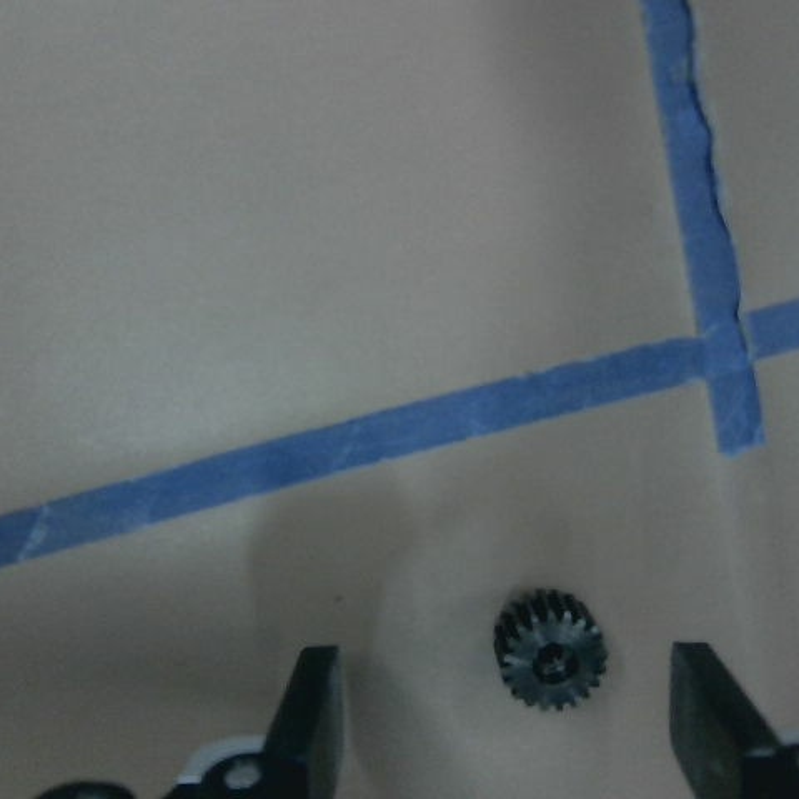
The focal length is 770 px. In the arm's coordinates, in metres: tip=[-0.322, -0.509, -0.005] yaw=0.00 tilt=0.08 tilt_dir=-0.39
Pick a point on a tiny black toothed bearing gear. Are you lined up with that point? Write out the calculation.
Tiny black toothed bearing gear: pixel (548, 640)
Going straight down, the gripper lands at: (503, 679)
Offset right in the picture ≈ 0.008 m
Offset up in the picture ≈ 0.011 m
Picture right, in the arm's axes = (cos(yaw), sin(yaw)) = (cos(0.00), sin(0.00)) = (1.000, 0.000)
Picture up, in the arm's axes = (-sin(yaw), cos(yaw)) = (0.000, 1.000)
Move = offset right · picture right + offset up · picture up = 0.008 · (1.000, 0.000) + 0.011 · (0.000, 1.000) = (0.008, 0.011) m
Target = tip + move = (-0.322, -0.509) + (0.008, 0.011) = (-0.314, -0.498) m
Distance to move = √(0.008² + 0.011²) = 0.014 m
Lined up (within 0.02 m)? 0.014 < 0.02, so yes
